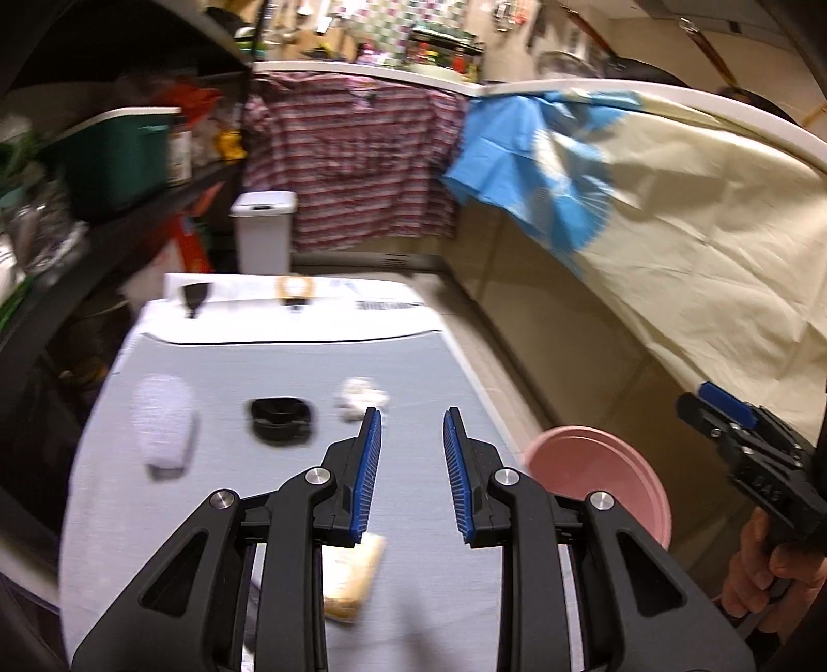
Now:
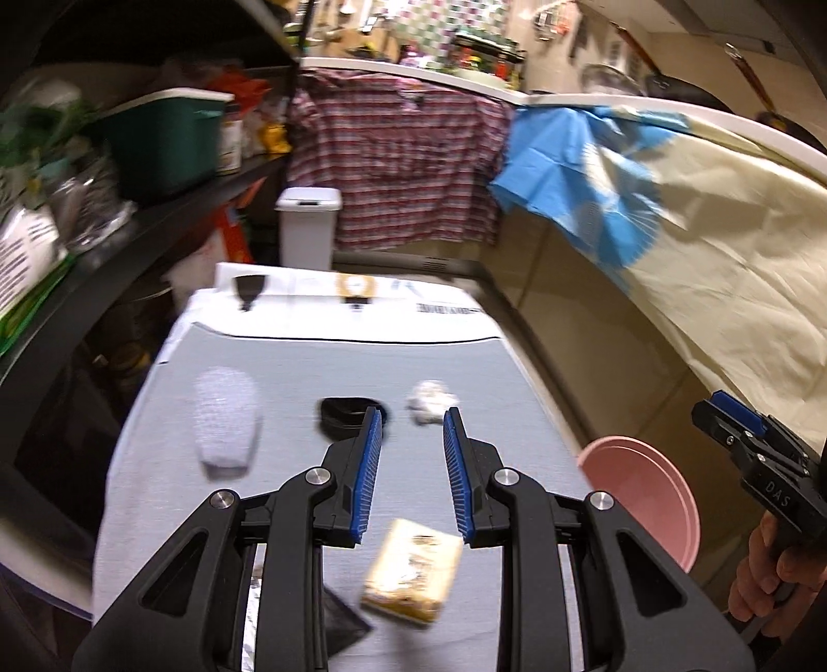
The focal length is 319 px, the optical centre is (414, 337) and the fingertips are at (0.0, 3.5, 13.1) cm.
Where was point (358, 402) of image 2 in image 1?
[286, 402]
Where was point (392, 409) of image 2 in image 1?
[318, 407]
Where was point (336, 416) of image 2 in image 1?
[264, 416]
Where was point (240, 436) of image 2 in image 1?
[174, 438]
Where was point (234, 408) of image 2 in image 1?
[169, 411]
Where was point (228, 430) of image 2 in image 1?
[163, 433]
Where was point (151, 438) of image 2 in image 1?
[103, 443]
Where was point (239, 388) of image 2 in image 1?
[174, 393]
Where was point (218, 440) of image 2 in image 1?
[155, 442]
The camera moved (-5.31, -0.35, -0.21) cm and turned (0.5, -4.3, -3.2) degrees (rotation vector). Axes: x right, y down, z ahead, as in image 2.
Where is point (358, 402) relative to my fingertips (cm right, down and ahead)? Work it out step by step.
Match in image 1: (286, 402)
Lens distortion: too large to triangulate
Depth ≈ 29.4 cm
Right of the camera ≈ -5.2 cm
Down from the camera ≈ 6.2 cm
From the fingertips = (right, down, depth) - fingertips = (-5.2, 6.2, 29.4) - (0.0, 3.5, 13.1) = (-5.2, 2.7, 16.3) cm
Would the fingertips close on that exact spot? no
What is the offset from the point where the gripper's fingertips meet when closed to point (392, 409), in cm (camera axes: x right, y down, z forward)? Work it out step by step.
Match in image 1: (318, 407)
Lens distortion: small
With the camera's turn undone = (318, 407) rotated by (-0.5, 4.3, 3.2) degrees = (340, 404)
Shift in x = 340 - 392 = -52 px
Pixels from centre = 340 - 414 = -74 px
Depth = (focal length * move right - pixels from centre * move ahead) / shift = (319 * (-5.31) - (-74) * (-0.21)) / (-52) = (-1693.89 - 15.54) / (-52) = -1709.43 / (-52) = 32.9 cm
Right of the camera ≈ -2.3 cm
Down from the camera ≈ 7.6 cm
From the fingertips = (right, down, depth) - fingertips = (-2.3, 7.6, 32.9) - (0.0, 3.5, 13.1) = (-2.3, 4.1, 19.8) cm
Would the fingertips close on that exact spot? no
